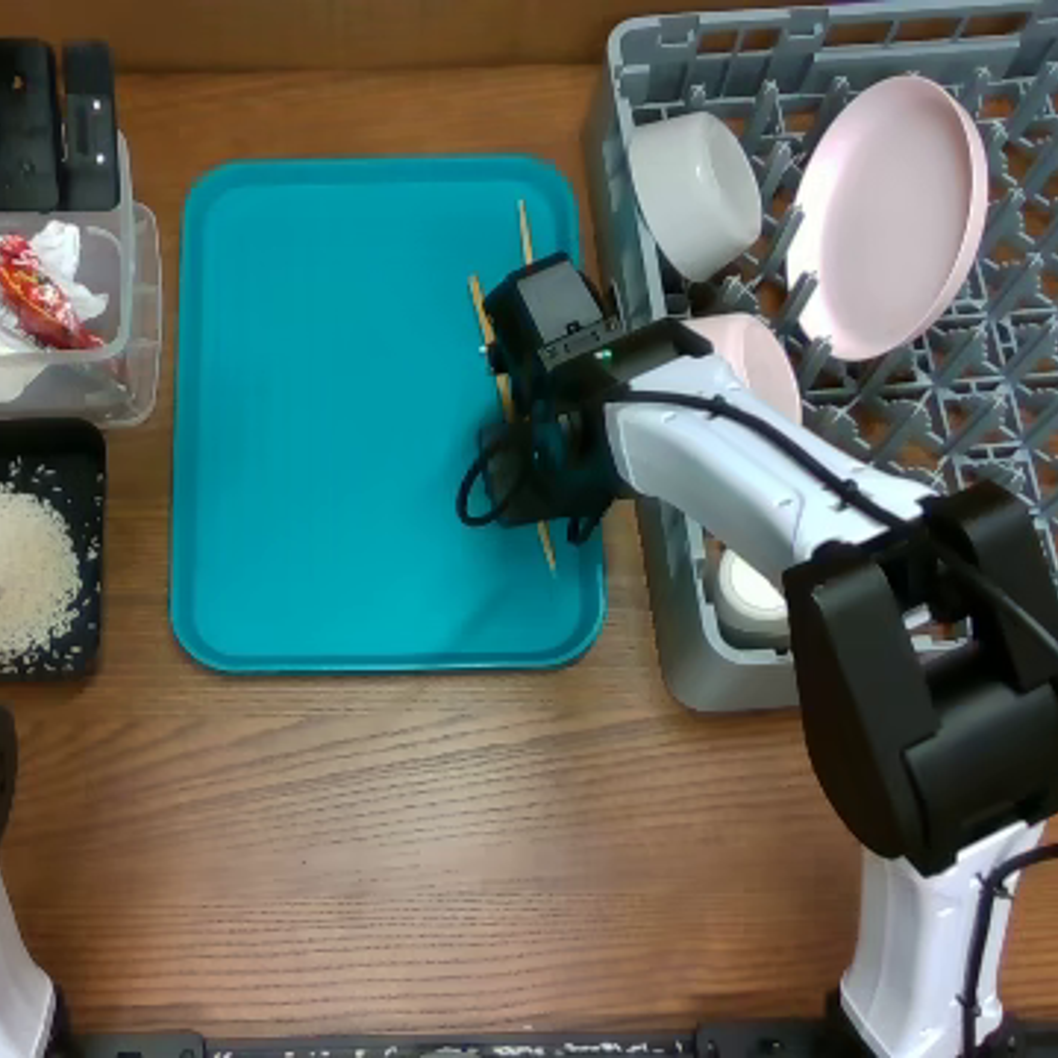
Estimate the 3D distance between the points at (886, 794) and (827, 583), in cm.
8.3
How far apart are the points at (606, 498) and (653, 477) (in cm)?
20.6
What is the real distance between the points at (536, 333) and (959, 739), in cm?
33.9
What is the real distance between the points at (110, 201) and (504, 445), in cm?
36.5
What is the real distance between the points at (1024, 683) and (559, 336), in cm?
32.3
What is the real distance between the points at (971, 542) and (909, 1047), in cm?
28.8
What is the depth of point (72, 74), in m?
0.55
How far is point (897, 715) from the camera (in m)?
0.49
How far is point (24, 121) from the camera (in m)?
0.53
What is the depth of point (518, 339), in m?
0.77
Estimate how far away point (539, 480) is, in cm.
83.3
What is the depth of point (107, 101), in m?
0.55
